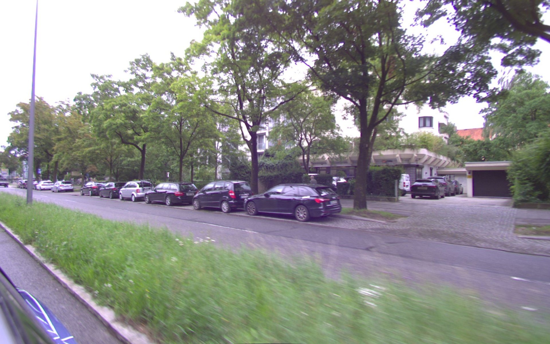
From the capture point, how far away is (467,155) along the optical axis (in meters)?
43.7

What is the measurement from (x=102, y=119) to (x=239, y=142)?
13321mm

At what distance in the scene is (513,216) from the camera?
11458 mm

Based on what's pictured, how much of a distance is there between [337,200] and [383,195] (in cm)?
939

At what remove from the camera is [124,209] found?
15.6m

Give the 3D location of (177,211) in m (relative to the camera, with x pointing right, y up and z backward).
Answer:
(-4.93, -2.09, -15.10)

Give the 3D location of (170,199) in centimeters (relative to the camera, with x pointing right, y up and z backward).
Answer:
(-629, -172, -1787)

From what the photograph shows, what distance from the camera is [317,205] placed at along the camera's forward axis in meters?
10.7

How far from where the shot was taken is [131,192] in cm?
2183

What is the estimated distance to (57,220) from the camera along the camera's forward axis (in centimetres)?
753

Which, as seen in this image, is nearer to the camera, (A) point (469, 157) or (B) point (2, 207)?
(B) point (2, 207)

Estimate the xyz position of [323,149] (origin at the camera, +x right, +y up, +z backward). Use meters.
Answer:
(4.95, 1.92, -26.75)

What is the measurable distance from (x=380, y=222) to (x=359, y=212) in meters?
1.50

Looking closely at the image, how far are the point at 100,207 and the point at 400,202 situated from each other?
18.3 meters

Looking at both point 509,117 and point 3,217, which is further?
point 509,117

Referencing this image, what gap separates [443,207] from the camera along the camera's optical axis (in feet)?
49.2

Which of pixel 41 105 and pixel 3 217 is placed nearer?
pixel 3 217

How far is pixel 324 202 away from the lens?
35.2ft

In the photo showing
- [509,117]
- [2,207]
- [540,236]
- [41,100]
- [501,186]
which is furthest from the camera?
[41,100]

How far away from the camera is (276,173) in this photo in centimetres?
2501

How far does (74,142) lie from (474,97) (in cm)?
4342

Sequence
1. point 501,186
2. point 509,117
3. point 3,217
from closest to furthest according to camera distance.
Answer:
1. point 3,217
2. point 501,186
3. point 509,117

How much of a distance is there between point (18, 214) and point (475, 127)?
93.0 m
